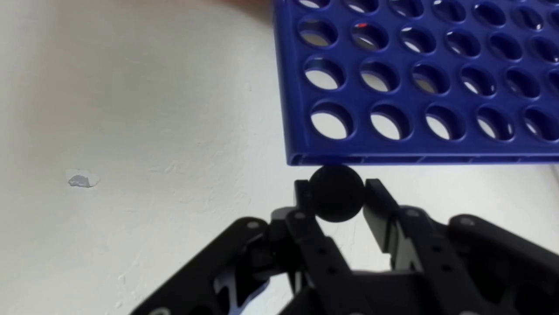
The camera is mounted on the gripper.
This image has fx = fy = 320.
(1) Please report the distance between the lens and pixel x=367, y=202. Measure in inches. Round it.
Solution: 6
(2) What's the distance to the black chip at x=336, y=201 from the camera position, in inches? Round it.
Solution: 6
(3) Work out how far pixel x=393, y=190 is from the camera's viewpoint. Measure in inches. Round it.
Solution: 18
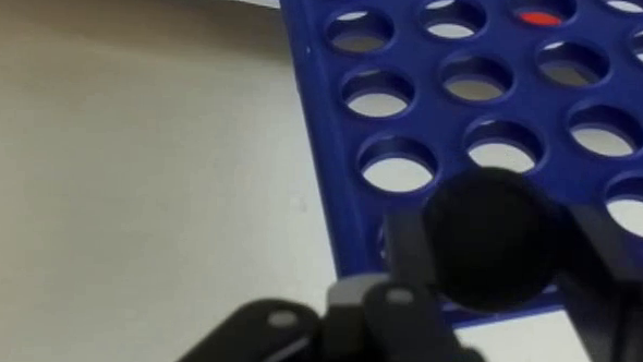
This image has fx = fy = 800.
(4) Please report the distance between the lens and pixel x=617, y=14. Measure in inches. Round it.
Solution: 11
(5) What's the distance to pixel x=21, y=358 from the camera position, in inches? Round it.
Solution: 13
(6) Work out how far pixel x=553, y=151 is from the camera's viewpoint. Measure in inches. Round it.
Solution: 10
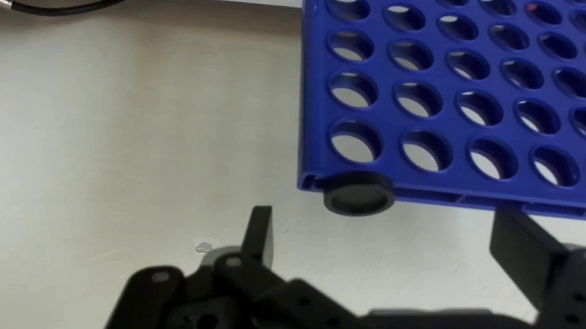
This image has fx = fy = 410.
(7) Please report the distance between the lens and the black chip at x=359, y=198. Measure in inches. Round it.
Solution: 7
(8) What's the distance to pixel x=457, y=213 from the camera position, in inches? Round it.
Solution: 14
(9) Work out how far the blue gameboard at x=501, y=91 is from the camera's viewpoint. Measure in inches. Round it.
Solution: 8
